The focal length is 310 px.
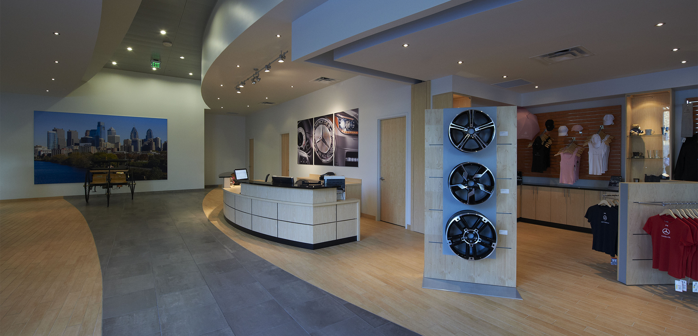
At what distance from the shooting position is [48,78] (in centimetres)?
764

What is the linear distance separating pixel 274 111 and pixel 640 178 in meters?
10.2

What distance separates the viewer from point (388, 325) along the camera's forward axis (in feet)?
8.73

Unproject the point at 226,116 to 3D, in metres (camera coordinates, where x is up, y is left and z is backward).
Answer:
(2.37, 5.62, -14.14)

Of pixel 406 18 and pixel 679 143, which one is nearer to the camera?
pixel 406 18

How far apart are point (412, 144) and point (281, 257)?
313 centimetres

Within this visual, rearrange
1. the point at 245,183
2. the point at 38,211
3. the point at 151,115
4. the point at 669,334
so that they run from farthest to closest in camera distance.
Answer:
the point at 151,115, the point at 38,211, the point at 245,183, the point at 669,334

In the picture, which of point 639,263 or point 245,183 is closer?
point 639,263

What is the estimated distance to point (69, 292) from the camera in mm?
3271

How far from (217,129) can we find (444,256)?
12827 mm

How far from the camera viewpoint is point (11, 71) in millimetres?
6883

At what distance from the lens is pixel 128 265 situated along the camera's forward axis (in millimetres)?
4086

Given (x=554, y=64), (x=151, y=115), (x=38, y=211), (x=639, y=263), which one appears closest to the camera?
(x=639, y=263)

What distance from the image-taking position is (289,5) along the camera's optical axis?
12.5 feet

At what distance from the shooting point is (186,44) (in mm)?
8055

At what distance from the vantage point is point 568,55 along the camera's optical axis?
4.15 m

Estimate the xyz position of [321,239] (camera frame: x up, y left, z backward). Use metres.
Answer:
(-1.14, 0.45, -4.93)

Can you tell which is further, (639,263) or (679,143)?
(679,143)

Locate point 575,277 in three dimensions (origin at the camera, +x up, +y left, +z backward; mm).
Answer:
(-1359, -2820, -3852)

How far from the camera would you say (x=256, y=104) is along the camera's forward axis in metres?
11.1

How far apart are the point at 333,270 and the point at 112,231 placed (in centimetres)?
462

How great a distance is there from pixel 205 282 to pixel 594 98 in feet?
23.5

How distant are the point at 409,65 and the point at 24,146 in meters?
11.9
